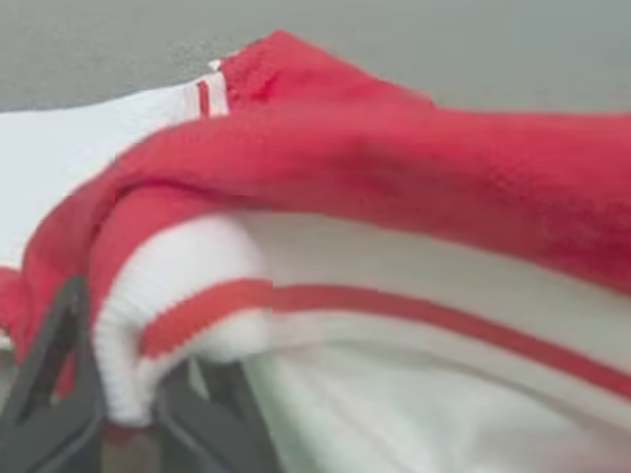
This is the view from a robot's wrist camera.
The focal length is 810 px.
If you measured straight from the spot at 449,17 to the spot at 511,84 with a ruler, what would you get? [mm] Just the number.

412

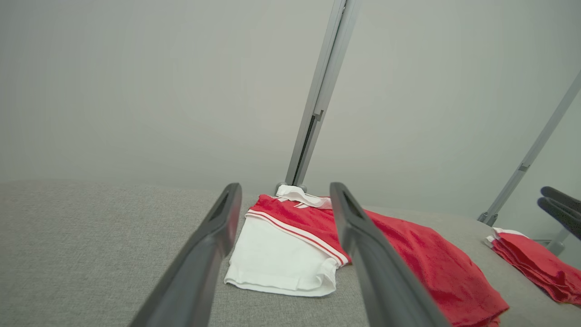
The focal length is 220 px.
If you measured straight from the garment at pixel 308,226 to the spot at 285,12 with a ruler, what would you get? [mm] Just the number.

528

